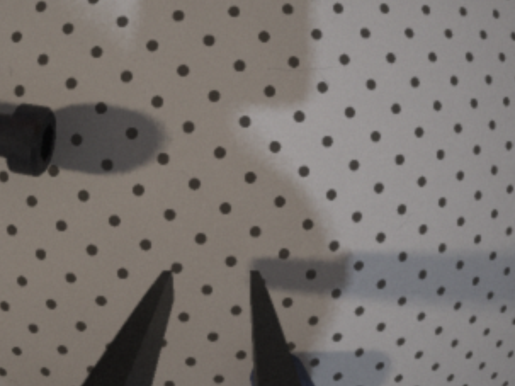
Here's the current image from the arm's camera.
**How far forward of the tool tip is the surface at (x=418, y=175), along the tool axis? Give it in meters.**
0.035 meters

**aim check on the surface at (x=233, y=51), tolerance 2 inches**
No

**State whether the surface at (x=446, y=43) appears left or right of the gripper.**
Right

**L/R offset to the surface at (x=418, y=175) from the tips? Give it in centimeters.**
8.6 centimeters right

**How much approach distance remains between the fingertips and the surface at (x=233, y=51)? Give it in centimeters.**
2.9 centimeters

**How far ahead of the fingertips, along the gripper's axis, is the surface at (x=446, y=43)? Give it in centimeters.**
4.3 centimeters

